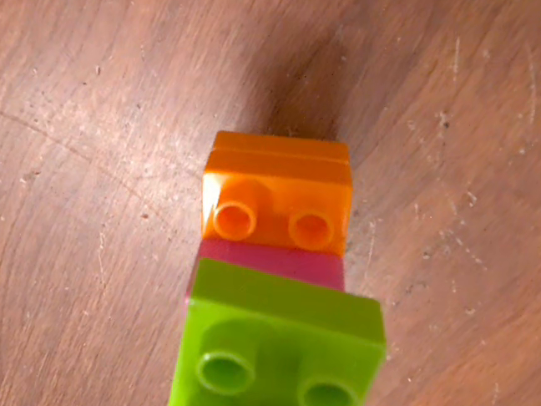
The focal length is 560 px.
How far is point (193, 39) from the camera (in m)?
0.153
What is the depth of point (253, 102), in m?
0.157
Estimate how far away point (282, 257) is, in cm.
11.9
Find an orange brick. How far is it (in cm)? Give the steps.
Position in the image: (276, 184)
Edge pixels: (203, 186), (351, 200)
Size in pixels = √((351 − 203)² + (200 − 186)²) = 149 px
Real size ≈ 3.2 cm
Depth = focal length × real size / size in pixels = 560 × 3.2 / 149 = 12.0 cm
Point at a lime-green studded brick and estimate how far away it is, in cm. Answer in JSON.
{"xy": [282, 347], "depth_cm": 9.2}
